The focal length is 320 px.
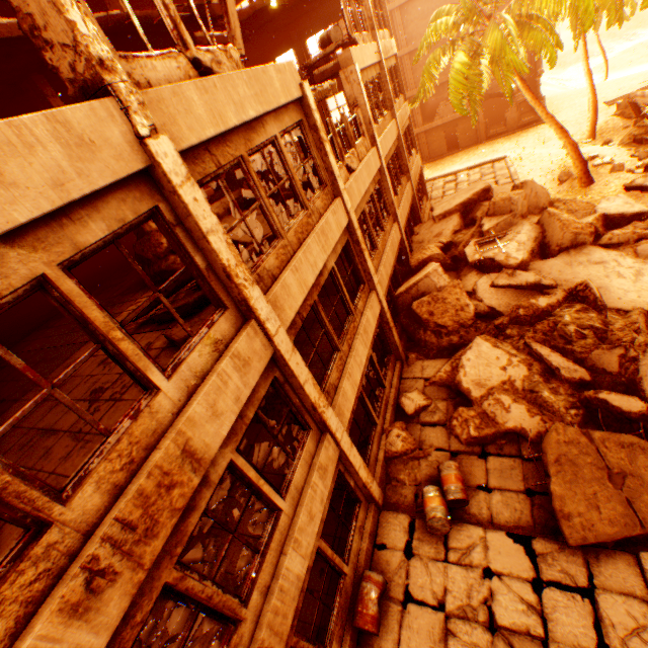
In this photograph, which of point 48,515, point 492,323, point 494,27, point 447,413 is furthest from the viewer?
point 494,27

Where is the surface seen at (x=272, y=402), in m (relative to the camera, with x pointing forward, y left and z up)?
(7.99, 1.26, -1.94)

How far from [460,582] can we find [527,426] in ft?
12.8

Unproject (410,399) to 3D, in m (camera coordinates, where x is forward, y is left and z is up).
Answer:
(10.05, -2.69, -2.34)

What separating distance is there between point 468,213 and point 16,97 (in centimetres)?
1745

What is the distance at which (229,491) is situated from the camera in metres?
6.46

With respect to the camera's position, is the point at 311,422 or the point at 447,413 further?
the point at 447,413

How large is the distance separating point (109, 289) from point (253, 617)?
1069 cm

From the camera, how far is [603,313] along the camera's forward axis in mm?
9430

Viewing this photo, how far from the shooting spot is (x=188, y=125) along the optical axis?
4.23 metres

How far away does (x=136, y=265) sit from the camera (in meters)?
3.61

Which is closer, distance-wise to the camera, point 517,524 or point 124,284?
point 517,524

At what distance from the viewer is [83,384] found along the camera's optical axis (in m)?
5.75

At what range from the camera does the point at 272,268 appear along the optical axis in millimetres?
5719

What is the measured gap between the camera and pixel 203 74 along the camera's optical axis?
16.1 feet

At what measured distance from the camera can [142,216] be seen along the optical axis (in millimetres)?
3670

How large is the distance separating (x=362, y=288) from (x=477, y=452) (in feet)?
17.8

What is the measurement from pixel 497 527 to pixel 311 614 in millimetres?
4490

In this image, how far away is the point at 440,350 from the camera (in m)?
11.5

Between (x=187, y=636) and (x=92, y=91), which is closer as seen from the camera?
(x=92, y=91)

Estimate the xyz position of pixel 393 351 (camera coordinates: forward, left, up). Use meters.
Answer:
(11.49, -2.46, -0.99)

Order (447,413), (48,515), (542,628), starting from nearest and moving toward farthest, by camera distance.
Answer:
1. (48,515)
2. (542,628)
3. (447,413)

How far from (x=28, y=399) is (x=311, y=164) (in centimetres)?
787
